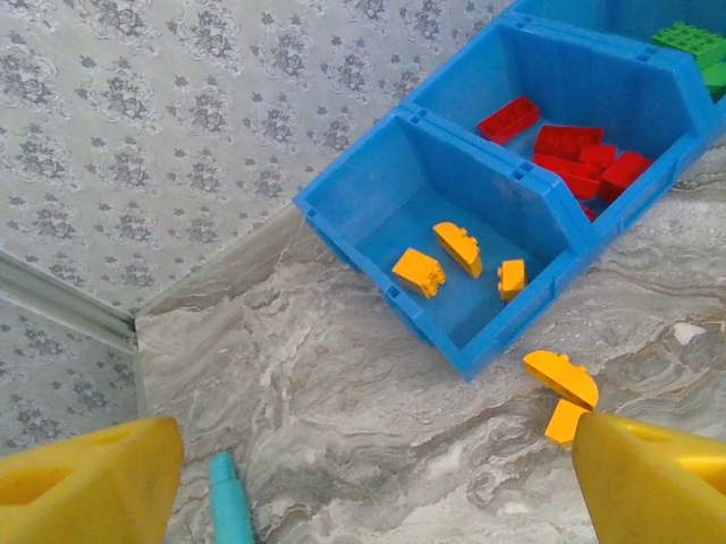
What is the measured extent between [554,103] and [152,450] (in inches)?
21.35

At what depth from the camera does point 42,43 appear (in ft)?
1.366

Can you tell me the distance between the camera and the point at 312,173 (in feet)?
2.105

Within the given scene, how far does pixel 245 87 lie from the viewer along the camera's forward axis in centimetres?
52.2

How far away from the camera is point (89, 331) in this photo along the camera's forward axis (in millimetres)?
622

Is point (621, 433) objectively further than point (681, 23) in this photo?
No

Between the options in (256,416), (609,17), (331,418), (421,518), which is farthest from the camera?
(609,17)

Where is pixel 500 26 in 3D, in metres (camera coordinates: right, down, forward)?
(0.143, -0.267, 0.478)

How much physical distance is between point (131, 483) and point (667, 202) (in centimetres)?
49.0

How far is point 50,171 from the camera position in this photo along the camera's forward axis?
1.623 ft

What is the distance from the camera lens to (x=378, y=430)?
425mm

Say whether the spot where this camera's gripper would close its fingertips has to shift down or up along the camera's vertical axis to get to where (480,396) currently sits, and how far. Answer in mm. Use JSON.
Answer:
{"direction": "down", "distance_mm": 77}

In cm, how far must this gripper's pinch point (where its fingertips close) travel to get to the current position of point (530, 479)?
32.1

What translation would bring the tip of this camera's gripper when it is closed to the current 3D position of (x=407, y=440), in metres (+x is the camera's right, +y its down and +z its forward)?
(0.035, 0.119, 0.316)

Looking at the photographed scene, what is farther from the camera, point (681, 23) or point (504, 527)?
point (681, 23)

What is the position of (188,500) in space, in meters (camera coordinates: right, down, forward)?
(-0.190, 0.241, 0.466)

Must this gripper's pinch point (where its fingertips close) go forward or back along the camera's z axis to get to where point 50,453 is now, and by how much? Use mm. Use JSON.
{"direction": "back", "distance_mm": 19}

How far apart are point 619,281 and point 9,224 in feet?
2.175

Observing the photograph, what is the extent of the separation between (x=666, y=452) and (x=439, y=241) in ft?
1.383

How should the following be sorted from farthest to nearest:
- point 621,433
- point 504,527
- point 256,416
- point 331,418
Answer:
point 256,416, point 331,418, point 504,527, point 621,433

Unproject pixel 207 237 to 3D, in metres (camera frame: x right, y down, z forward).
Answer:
(-0.233, -0.051, 0.641)

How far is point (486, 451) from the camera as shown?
0.379 metres

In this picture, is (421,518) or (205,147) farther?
(205,147)

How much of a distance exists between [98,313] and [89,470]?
652 millimetres

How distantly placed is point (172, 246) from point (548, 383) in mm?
515

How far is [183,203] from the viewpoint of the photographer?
58.9 cm

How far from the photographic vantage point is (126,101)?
478mm
